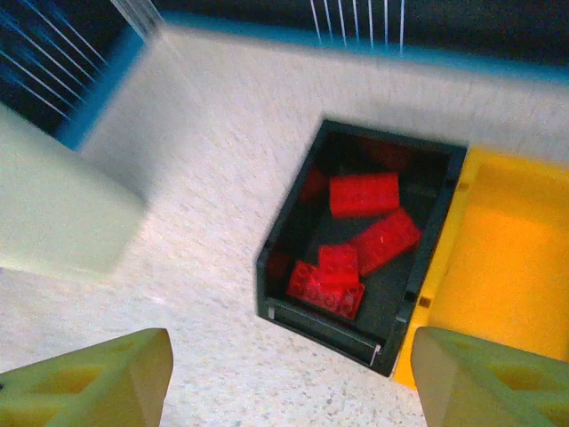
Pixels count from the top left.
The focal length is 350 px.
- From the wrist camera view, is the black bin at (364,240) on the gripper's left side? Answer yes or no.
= no
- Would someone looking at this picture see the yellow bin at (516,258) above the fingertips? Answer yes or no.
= yes
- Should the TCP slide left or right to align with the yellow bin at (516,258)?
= right
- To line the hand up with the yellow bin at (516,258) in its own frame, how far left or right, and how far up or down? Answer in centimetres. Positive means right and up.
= 19.2, -8.8
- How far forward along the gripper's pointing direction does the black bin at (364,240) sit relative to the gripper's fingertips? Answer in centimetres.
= 20.1
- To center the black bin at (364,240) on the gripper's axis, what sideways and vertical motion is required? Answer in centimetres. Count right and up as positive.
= 6.8, -8.4
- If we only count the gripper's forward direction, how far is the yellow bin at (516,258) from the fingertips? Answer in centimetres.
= 17.8
